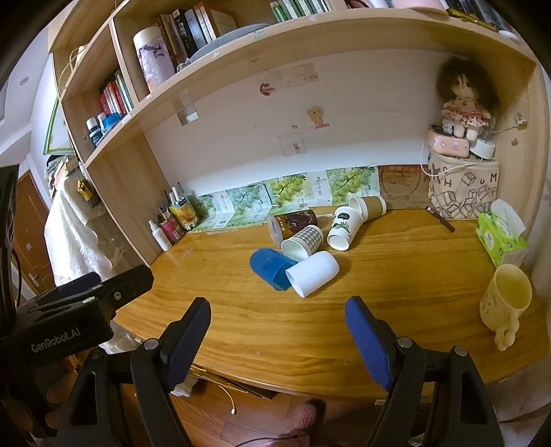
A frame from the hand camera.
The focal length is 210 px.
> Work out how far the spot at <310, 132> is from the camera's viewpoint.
Around 21.0 inches.
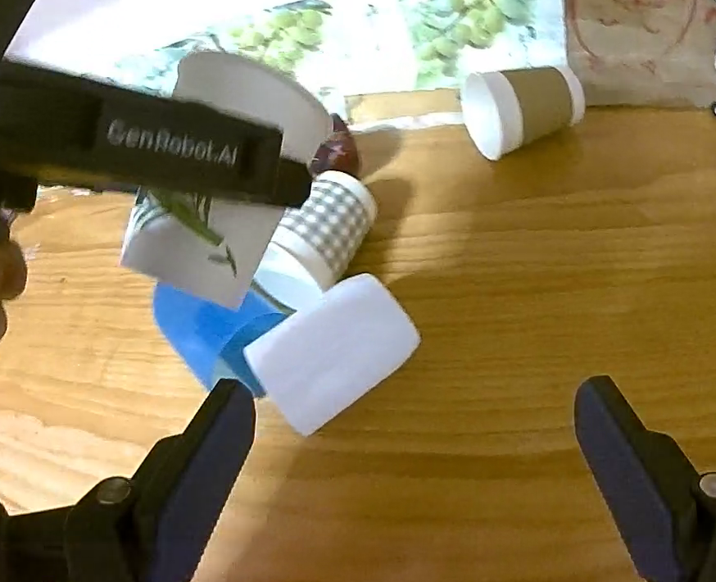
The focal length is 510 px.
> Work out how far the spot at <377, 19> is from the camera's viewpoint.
Around 17.5 inches.
